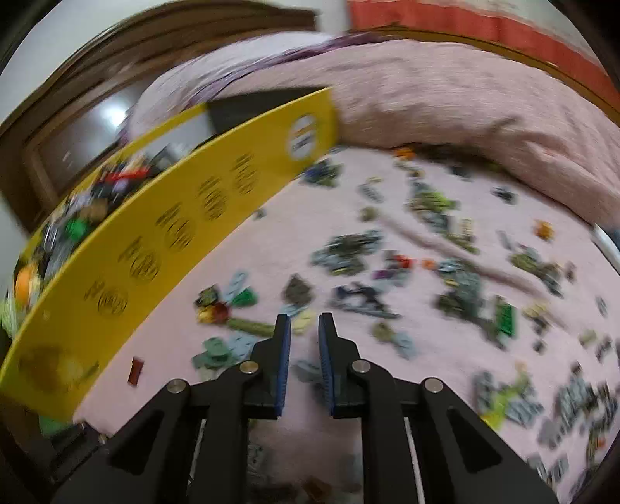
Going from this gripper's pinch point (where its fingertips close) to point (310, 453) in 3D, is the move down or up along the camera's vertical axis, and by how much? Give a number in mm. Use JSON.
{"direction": "down", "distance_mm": 57}

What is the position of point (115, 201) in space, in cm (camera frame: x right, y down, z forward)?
(-15.0, -4.6, 14.1)

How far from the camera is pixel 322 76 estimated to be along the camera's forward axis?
0.953ft

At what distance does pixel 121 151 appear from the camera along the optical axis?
1.014ft

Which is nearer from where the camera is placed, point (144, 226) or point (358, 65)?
point (144, 226)

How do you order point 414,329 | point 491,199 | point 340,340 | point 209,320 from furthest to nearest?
point 491,199, point 209,320, point 414,329, point 340,340

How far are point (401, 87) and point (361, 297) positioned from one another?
0.278 m

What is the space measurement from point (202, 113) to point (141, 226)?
1.337ft

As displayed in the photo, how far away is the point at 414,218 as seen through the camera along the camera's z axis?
19.0 centimetres

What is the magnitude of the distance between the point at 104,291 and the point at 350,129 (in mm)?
327

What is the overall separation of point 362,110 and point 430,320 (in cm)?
26.5

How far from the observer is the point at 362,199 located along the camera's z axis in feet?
0.714

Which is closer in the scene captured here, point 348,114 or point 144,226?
point 144,226

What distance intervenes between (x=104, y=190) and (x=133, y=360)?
140mm

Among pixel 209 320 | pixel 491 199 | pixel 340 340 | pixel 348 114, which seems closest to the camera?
pixel 340 340

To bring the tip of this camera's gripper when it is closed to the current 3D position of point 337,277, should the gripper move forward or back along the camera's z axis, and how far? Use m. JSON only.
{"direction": "forward", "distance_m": 0.027}

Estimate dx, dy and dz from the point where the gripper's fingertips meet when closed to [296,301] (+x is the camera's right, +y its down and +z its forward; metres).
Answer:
(-0.006, -0.010, 0.020)

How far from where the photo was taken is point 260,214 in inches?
9.04

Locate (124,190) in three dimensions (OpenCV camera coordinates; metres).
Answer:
(-0.154, -0.059, 0.156)

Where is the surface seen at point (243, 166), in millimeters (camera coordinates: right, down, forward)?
(-54, -83, 198)

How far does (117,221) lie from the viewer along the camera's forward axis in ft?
0.394

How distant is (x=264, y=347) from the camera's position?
0.093 metres

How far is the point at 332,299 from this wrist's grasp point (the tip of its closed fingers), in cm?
2.6

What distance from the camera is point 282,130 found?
21.6cm

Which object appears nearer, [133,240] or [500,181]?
[133,240]

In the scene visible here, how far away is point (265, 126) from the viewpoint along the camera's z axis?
0.196 metres

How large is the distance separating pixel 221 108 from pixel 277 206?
1.033ft
